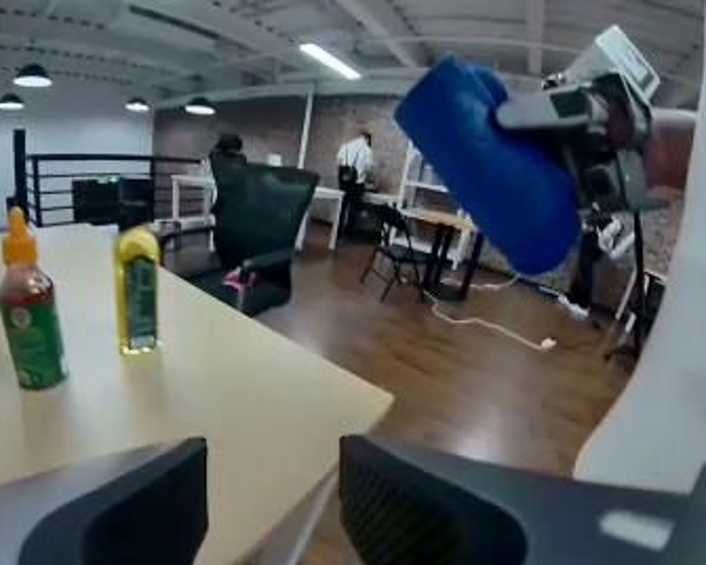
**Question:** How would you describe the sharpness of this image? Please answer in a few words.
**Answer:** Somewhat soft and slightly blurry

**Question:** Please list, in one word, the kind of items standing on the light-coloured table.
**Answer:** Bottles

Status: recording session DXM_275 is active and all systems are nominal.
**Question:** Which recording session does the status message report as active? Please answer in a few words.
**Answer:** Session DXM_275

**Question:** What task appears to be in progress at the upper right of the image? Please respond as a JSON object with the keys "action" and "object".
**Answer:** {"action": "holding", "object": "blue soft-looking item"}

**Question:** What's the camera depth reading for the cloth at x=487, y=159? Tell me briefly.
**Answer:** The camera is separated from the cloth at x=487, y=159 by 215 millimetres.

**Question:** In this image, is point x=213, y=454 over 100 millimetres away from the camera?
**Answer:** Yes.

